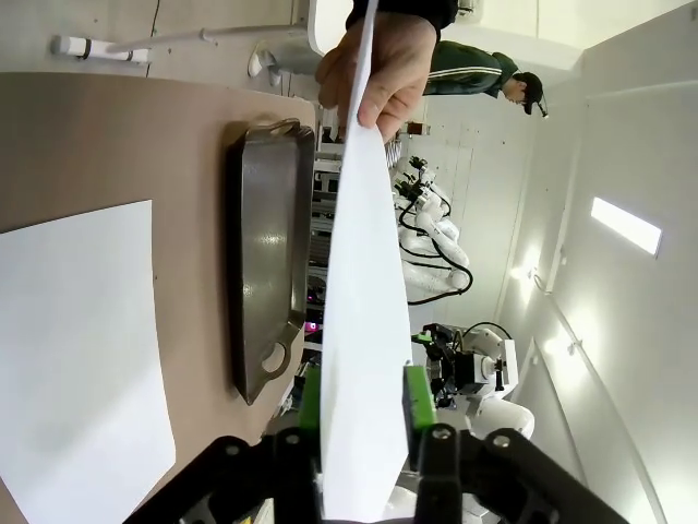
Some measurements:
Which is farther out, the spot at pixel (555, 268) or the spot at pixel (309, 64)? Answer: spot at pixel (555, 268)
Could you figure out which of the spot at pixel (541, 158) and the spot at pixel (273, 50) is farther away? Answer: spot at pixel (541, 158)
Which has the larger depth value, the spot at pixel (160, 221) or the spot at pixel (273, 64)? Answer: spot at pixel (273, 64)
Now find how far the spot at pixel (555, 268) is from the spot at pixel (273, 50). (in centimetres) Just the number. Answer: 299
Where along the depth axis is the spot at pixel (514, 49), counting from the camera? (in centimetres) Just the number. Answer: 284
The spot at pixel (541, 158) and the spot at pixel (273, 64): distance? (in centimetres) Just the number. Answer: 312
